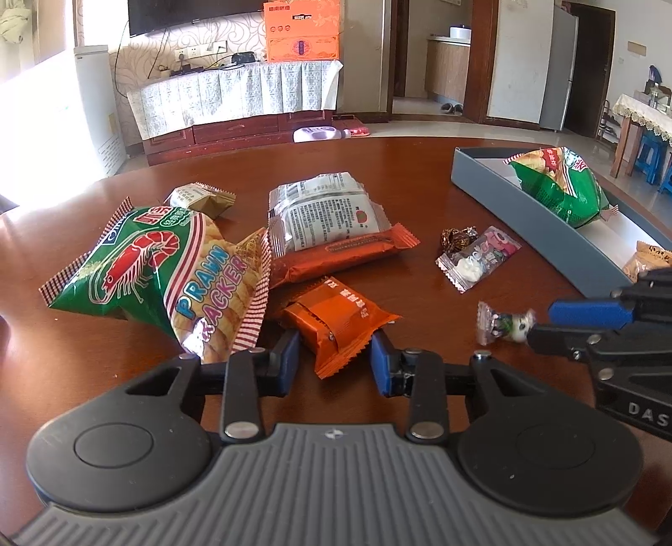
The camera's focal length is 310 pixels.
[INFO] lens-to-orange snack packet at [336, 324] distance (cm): 14.6
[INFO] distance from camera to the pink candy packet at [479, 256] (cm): 21.7
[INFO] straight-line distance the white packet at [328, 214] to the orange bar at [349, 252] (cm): 3.5
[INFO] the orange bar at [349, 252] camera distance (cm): 21.7
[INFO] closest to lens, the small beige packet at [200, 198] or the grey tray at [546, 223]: grey tray
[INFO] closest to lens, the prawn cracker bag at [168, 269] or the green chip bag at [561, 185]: prawn cracker bag
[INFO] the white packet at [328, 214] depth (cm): 23.2
